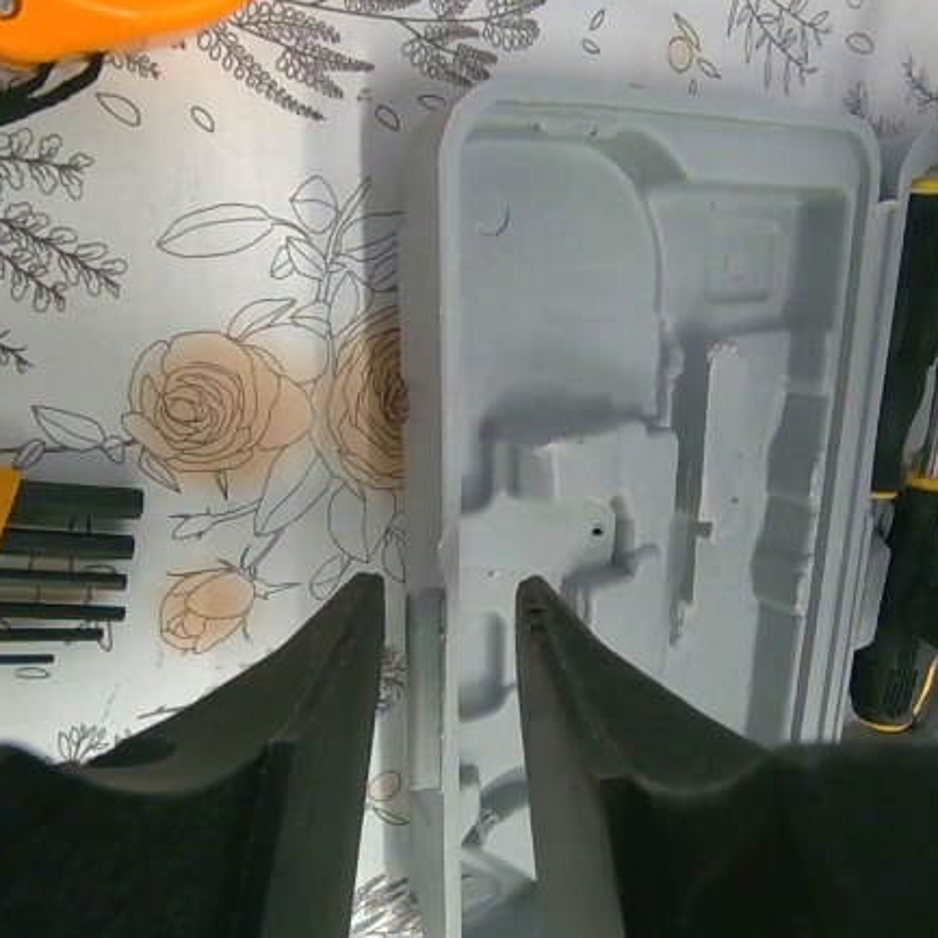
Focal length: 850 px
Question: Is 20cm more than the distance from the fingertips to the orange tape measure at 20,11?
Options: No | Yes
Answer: Yes

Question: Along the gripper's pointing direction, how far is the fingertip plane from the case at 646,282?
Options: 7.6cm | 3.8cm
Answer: 7.6cm

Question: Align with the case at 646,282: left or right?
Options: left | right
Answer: right

